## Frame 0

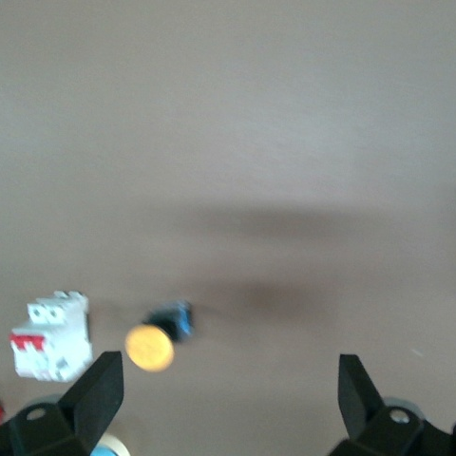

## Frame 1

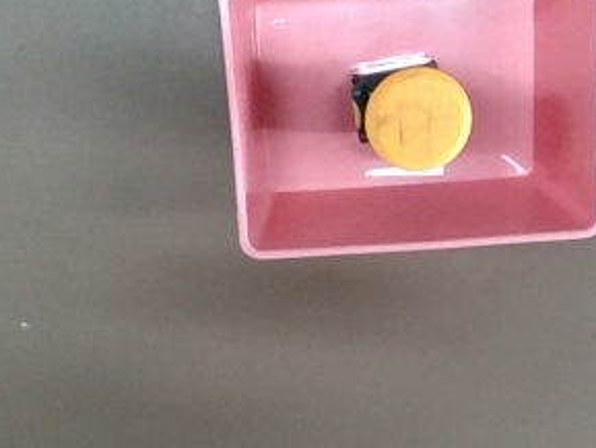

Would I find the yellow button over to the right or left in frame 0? Left.
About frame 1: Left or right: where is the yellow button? Right.
